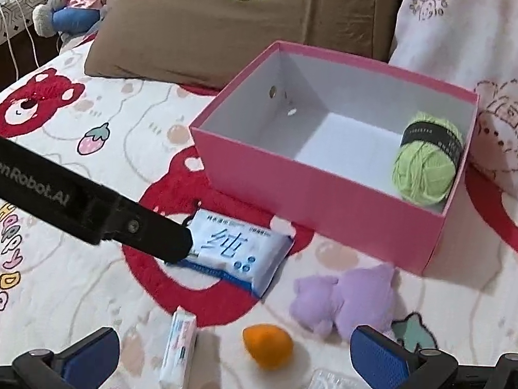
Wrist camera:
Turn the image a quarter turn counterclockwise. Which of the green yarn ball or the blue wet-wipe pack would then be further left? Answer: The green yarn ball
Moving sideways at a steady speed, the purple plush toy would exit the picture quickest by heading which way, left or right? Answer: Right
Say someone nudges the purple plush toy straight away from the middle of the picture. Would it slide left or right? Answer: Right
If the photo were rotated 90 degrees clockwise, which would be further left: the blue wet-wipe pack or the green yarn ball? Answer: The blue wet-wipe pack
Could the gripper sweep through the whole left half of the photo and hit the green yarn ball? Answer: No
Suppose the picture is shown in a mirror. Does the green yarn ball then appear on the right? Answer: No
